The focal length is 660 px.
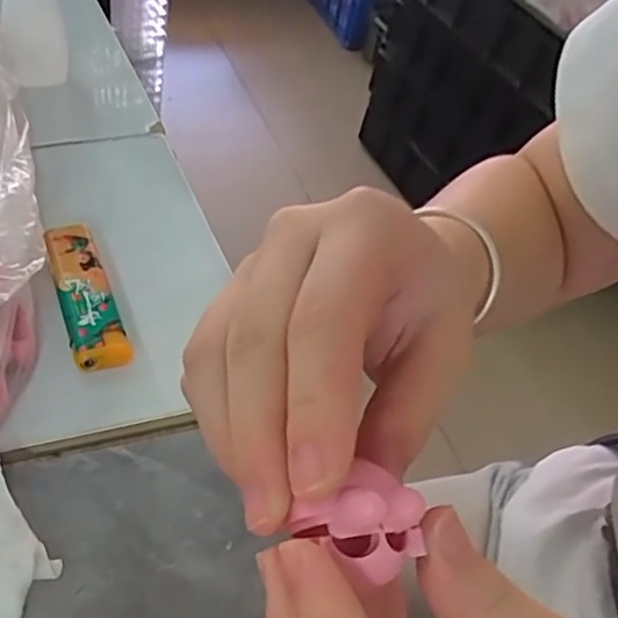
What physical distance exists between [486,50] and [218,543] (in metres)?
1.525

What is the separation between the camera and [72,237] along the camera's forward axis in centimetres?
29.8

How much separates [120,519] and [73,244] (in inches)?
5.33

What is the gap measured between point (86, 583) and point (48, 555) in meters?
0.016

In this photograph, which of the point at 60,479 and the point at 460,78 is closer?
the point at 60,479

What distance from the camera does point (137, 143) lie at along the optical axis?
37.9 cm

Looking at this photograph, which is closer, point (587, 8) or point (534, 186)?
point (534, 186)

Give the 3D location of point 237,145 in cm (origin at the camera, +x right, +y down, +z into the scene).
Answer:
(-23.5, -46.0, 207.9)

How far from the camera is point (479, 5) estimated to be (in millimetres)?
1563

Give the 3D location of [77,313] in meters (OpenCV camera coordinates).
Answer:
(-0.097, 0.002, 0.267)

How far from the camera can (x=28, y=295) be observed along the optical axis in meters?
0.248

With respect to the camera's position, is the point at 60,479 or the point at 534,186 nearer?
the point at 60,479

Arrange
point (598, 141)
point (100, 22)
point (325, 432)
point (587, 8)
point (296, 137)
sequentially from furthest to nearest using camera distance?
point (296, 137)
point (587, 8)
point (100, 22)
point (598, 141)
point (325, 432)

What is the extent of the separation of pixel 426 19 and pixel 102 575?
1.720 metres

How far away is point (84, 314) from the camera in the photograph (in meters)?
0.267

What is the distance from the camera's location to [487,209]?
0.393m

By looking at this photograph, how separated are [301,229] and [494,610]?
10.6 centimetres

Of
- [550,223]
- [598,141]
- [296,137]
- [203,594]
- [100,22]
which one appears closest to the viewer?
[203,594]

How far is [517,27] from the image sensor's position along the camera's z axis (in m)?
1.381

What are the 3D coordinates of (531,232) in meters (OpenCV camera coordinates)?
(0.109, -0.033, 0.389)

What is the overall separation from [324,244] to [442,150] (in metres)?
1.557

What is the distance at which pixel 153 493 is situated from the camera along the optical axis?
8.97 inches

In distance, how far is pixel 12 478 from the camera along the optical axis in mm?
217
